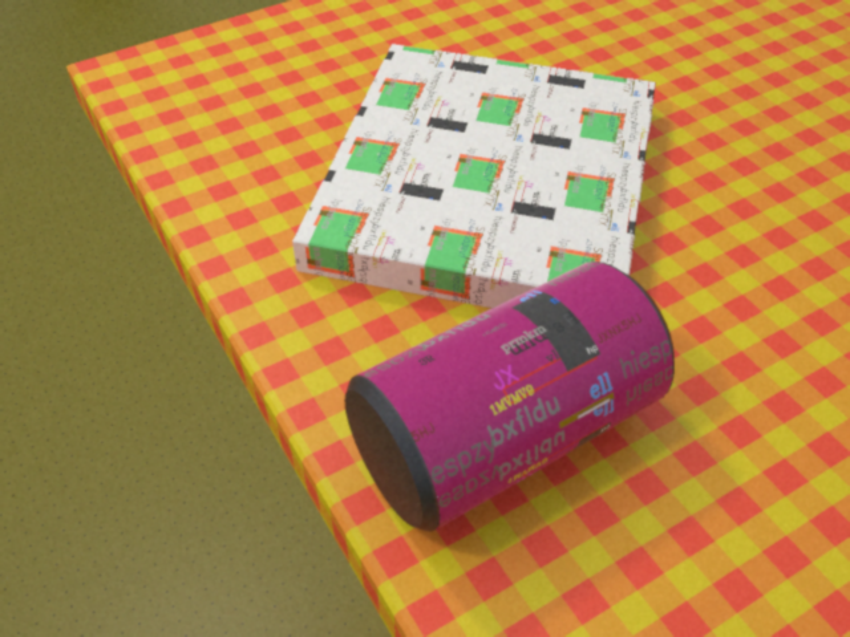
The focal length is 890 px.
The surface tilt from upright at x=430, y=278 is 0°.
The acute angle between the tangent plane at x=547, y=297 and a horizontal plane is 22°.
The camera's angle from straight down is 41°.
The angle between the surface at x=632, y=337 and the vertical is 54°.
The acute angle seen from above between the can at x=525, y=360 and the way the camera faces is 57°.
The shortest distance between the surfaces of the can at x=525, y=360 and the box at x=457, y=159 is 8 mm.
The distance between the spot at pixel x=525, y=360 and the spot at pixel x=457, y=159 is 176 mm.
